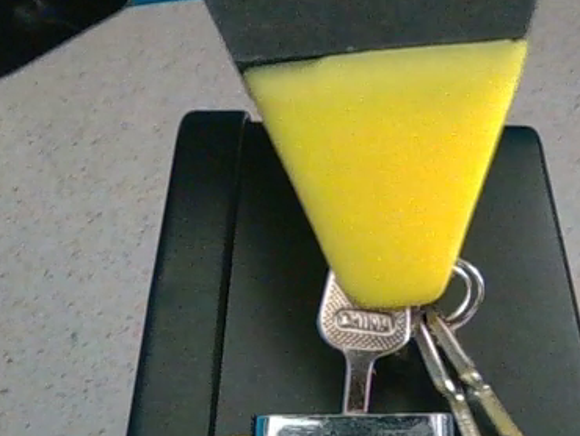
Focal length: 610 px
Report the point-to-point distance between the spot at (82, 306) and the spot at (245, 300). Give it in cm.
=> 29.7 cm.
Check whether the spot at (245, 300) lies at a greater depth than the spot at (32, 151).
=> No.
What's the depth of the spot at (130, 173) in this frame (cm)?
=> 47.2 cm.
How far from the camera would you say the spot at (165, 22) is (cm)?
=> 61.8 cm.
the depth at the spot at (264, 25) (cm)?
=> 7.6 cm.
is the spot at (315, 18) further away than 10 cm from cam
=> No.
